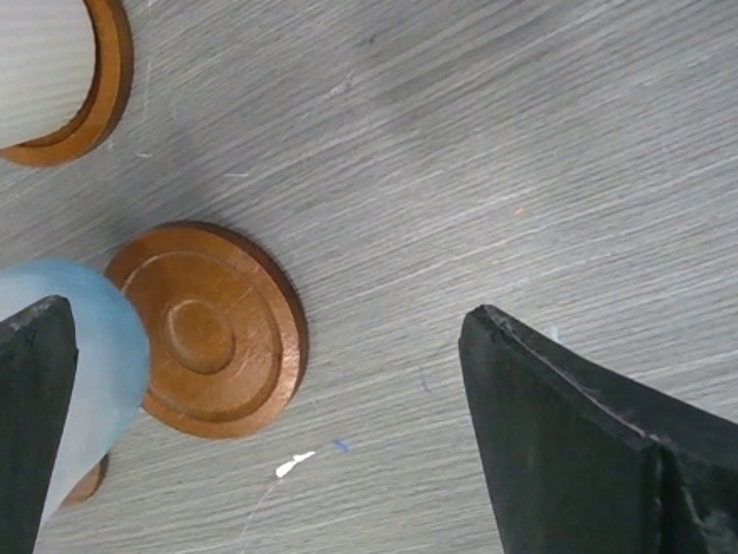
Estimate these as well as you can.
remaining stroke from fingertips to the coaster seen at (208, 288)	11.4 cm
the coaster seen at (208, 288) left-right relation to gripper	Left
